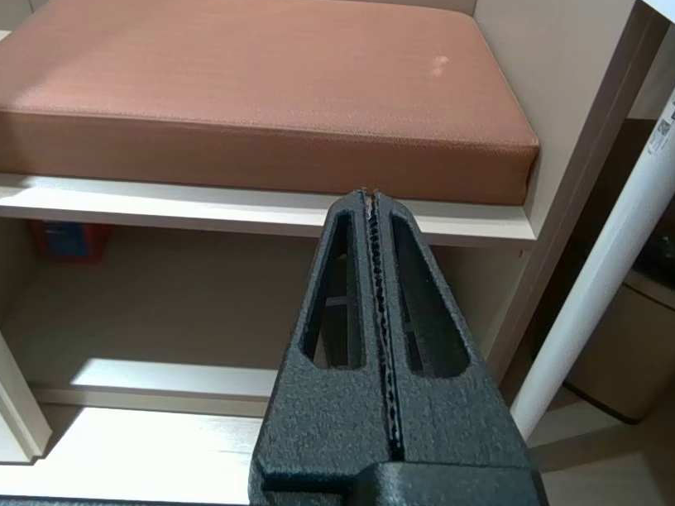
Between the point at column 303, row 54 and the point at column 214, row 446, the nearer to the camera turns out to be the point at column 303, row 54.
Between the point at column 432, row 158 and the point at column 23, row 445, the nearer to the camera turns out to be the point at column 432, row 158.
Between the point at column 306, row 136 and the point at column 246, row 258, the nearer to the camera turns out to be the point at column 306, row 136.
The distance from the point at column 306, row 136 to the point at column 246, row 258 is 498 mm.
From the viewpoint of this photo, the point at column 647, row 310 is 808 mm away.
Going straight from the point at column 214, row 446 to the point at column 23, row 445 covers 274 mm.
